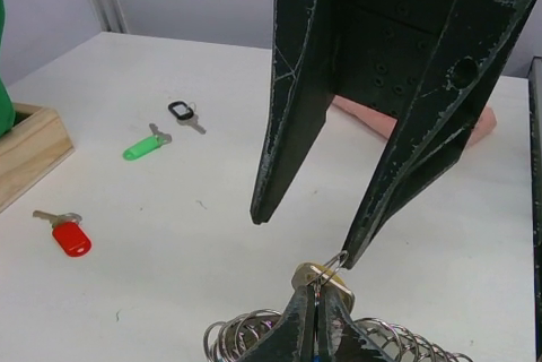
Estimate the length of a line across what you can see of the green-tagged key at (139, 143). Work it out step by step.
Actual size: about 4.7 cm
Endpoints: (125, 150), (162, 132)
Size in the image = sqrt((162 - 125)^2 + (150 - 132)^2) = 41 px
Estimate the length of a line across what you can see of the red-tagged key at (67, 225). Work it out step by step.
Actual size: about 3.0 cm
Endpoints: (54, 237), (79, 216)
Size in the image = sqrt((79 - 54)^2 + (237 - 216)^2) = 33 px
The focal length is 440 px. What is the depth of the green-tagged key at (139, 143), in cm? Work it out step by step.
Distance = focal length * actual size / size in the image = 440 * 4.7 / 41 = 50.4 cm
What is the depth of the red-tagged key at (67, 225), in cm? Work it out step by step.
Distance = focal length * actual size / size in the image = 440 * 3.0 / 33 = 40.0 cm
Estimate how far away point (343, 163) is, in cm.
47.1
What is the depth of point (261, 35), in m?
0.745
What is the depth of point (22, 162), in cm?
43.4
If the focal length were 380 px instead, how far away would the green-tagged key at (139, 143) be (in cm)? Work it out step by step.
Distance = focal length * actual size / size in the image = 380 * 4.7 / 41 = 43.6 cm
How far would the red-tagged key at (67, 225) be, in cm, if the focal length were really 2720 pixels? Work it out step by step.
Distance = focal length * actual size / size in the image = 2720 * 3.0 / 33 = 247.3 cm
